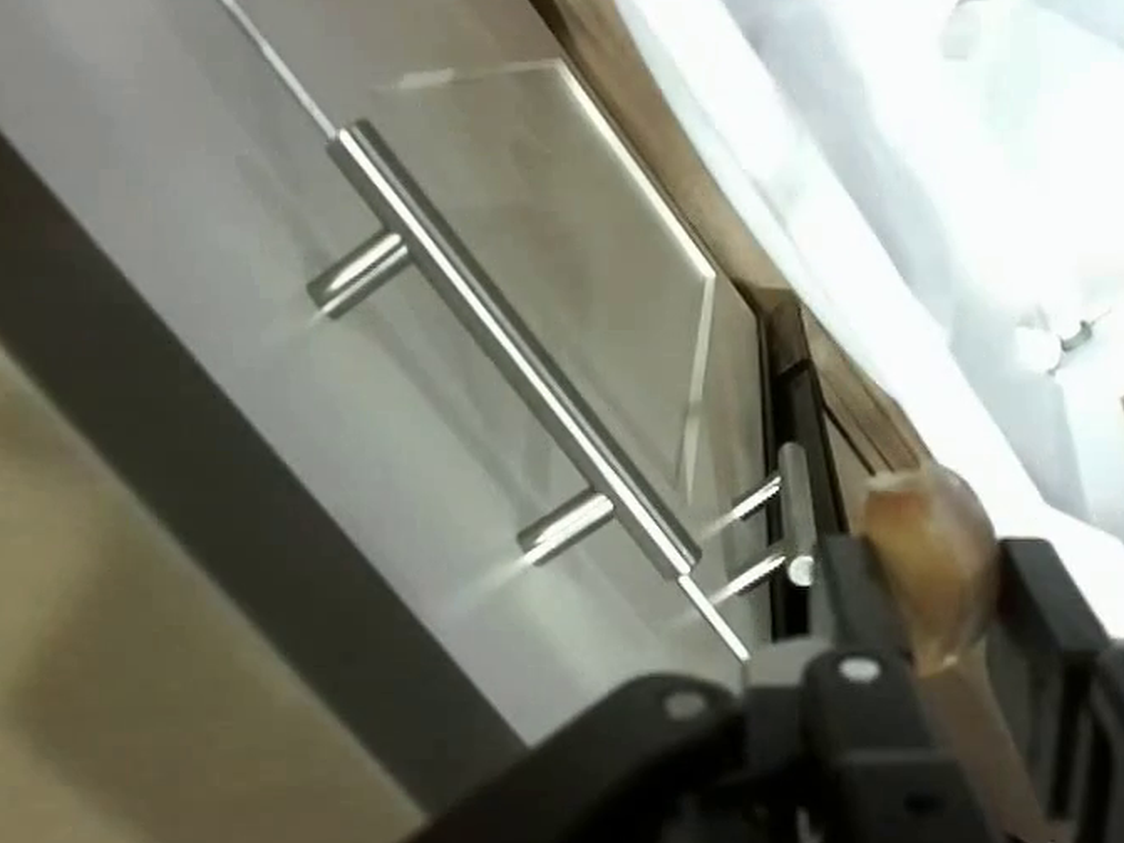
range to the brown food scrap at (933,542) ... 168 mm.
